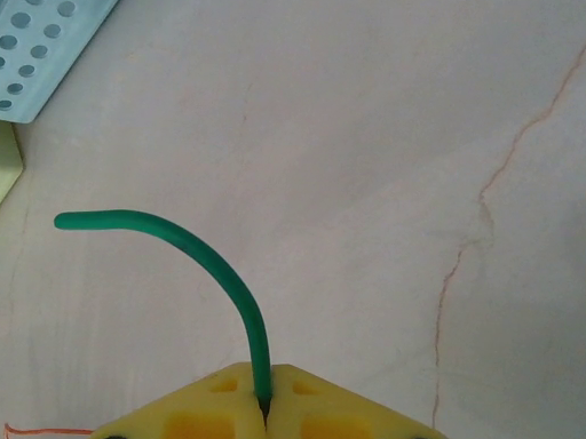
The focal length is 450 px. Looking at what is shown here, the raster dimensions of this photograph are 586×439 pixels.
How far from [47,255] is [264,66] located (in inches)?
6.97

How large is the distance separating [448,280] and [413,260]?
0.037ft

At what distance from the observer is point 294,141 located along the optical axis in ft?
0.53

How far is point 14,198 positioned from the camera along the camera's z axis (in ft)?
0.92

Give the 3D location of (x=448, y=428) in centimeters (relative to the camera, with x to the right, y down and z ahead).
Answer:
(4.4, 6.0, 13.0)

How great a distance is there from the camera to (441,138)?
134mm

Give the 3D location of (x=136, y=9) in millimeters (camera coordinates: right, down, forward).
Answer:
(-76, -102, 214)

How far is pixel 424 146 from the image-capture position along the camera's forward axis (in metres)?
0.14

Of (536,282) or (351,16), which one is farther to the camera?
(351,16)

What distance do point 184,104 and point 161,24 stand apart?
0.04 meters

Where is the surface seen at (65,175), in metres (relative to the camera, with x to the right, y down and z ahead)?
(-0.128, -0.025, 0.246)

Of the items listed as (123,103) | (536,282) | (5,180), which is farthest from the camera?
(5,180)

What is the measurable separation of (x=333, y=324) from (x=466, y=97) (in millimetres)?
80

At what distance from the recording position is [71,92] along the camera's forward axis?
24.4 cm

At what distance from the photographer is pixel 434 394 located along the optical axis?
0.13 meters

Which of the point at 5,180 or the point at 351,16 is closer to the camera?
the point at 351,16

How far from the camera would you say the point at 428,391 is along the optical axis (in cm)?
13.3

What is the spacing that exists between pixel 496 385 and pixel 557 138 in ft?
0.22

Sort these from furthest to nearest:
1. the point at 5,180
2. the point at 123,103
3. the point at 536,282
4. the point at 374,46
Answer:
the point at 5,180 > the point at 123,103 > the point at 374,46 > the point at 536,282

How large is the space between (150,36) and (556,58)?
0.17m

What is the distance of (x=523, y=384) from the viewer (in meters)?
0.12

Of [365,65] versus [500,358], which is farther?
[365,65]

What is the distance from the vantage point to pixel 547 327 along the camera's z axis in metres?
0.12
